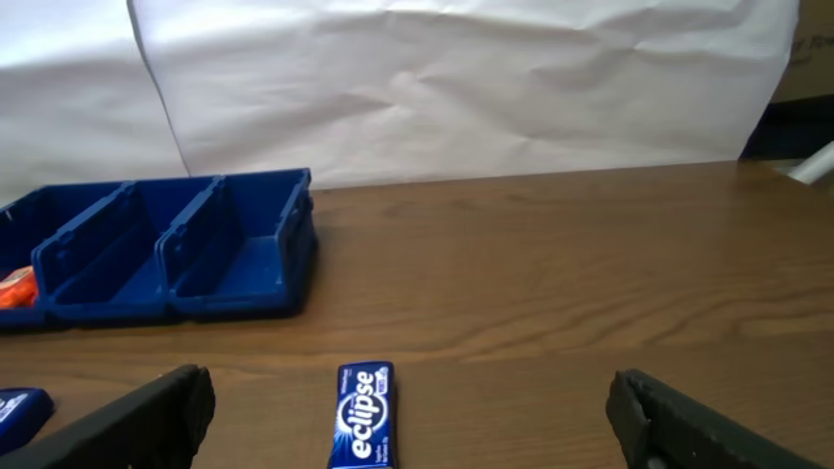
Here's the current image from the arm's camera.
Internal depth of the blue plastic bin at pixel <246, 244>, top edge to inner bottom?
3 inches.

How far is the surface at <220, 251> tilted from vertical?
2°.

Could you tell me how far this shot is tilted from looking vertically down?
60°.

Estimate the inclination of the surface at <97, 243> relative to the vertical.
1°.

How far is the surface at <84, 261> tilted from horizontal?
88°.

